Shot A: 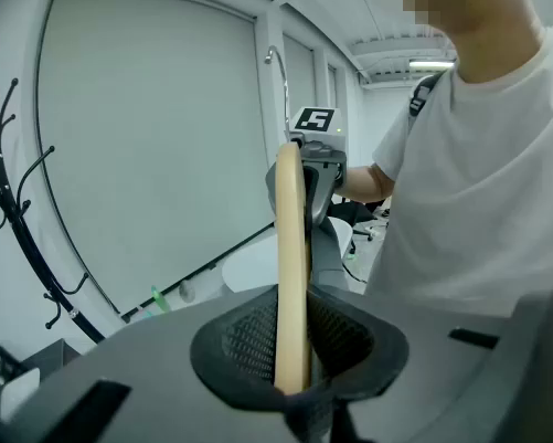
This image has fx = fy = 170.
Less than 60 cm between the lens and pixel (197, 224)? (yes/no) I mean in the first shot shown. no
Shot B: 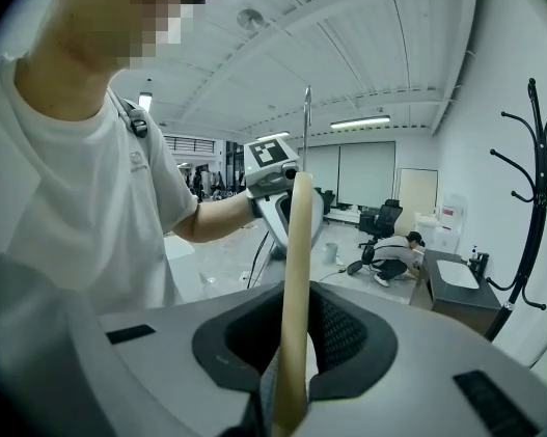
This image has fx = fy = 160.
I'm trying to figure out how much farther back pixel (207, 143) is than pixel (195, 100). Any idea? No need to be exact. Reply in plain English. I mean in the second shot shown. The camera's distance to pixel (207, 143) is greater than its distance to pixel (195, 100) by 338 cm.
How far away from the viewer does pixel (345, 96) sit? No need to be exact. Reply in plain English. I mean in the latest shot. From where the picture was taken, pixel (345, 96) is about 209 cm away.
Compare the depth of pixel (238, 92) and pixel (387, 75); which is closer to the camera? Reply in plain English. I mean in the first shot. Looking at pixel (238, 92) and pixel (387, 75), the camera sits closer to pixel (238, 92).
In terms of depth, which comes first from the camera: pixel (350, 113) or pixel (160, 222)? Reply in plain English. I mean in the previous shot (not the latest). Weighing pixel (350, 113) against pixel (160, 222) for camera distance, the nearer is pixel (160, 222).
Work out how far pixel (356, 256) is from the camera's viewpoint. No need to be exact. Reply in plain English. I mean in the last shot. The camera's distance to pixel (356, 256) comes out to 265 cm.
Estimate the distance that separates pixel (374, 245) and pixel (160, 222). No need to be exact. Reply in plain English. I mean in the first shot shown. The distance separating pixel (374, 245) and pixel (160, 222) is roughly 227 cm.
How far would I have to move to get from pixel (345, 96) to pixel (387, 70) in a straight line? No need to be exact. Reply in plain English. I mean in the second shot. The straight-line distance between pixel (345, 96) and pixel (387, 70) is 95 cm.
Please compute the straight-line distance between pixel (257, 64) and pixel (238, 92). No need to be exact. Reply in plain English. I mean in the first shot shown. Pixel (238, 92) lies at a distance from pixel (257, 64) of about 40 cm.
